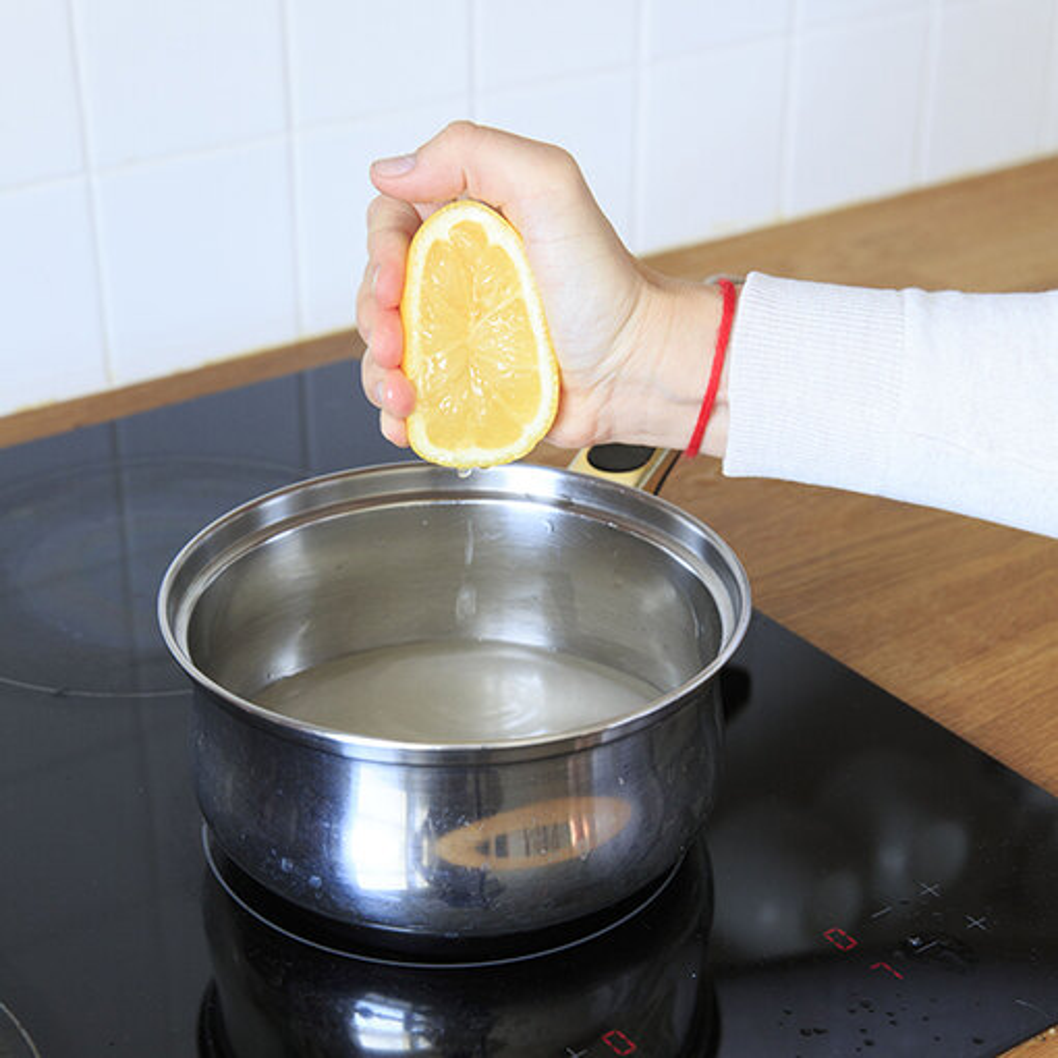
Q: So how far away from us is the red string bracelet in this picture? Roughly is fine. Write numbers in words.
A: Eight hundred nineteen millimetres.
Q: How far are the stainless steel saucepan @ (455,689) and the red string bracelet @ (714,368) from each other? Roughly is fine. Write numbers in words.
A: One hundred forty-two millimetres.
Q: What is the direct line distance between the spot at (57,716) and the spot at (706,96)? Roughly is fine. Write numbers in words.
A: Five hundred thirteen millimetres.
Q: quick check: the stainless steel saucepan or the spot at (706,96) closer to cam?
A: The stainless steel saucepan.
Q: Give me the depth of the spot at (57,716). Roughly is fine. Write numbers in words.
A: Eight hundred forty-nine millimetres.
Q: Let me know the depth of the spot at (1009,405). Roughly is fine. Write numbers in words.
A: Seven hundred eighty-four millimetres.
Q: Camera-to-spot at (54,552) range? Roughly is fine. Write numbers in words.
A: Nine hundred fifty-six millimetres.
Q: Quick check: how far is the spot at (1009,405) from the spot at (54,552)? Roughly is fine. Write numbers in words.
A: Three hundred eighty-one millimetres.
